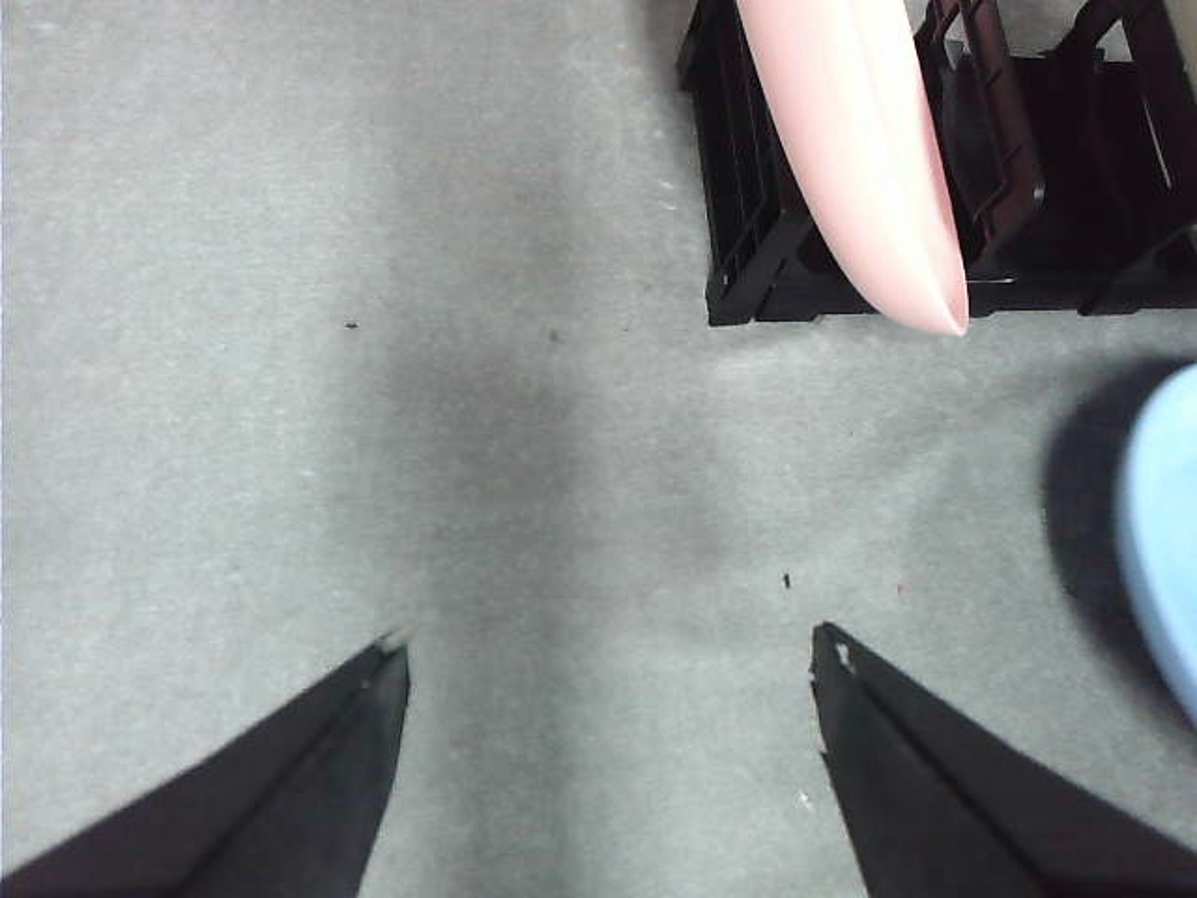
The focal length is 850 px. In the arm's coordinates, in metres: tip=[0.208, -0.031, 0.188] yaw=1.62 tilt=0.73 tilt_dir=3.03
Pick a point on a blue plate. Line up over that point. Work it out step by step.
Blue plate: at (1169, 543)
Going straight down, the gripper lands at: (545, 724)
Error right in the image ~ 0.238 m
Error up in the image ~ 0.066 m
Image right, in the arm's axes = (cos(yaw), sin(yaw)) = (cos(1.62), sin(1.62)) = (-0.049, 0.999)
Image up, in the arm's axes = (-sin(yaw), cos(yaw)) = (-0.999, -0.049)
Move = error right * image right + error up * image up = 0.238 * (-0.049, 0.999) + 0.066 * (-0.999, -0.049) = (-0.078, 0.235) m
New position = tip + move = (0.208, -0.031) + (-0.078, 0.235) = (0.130, 0.204) m
Distance to move = sqrt((-0.078)**2 + 0.235**2) = 0.248 m
Lined up before the move (within 0.02 m)? 0.248 >= 0.02, so no
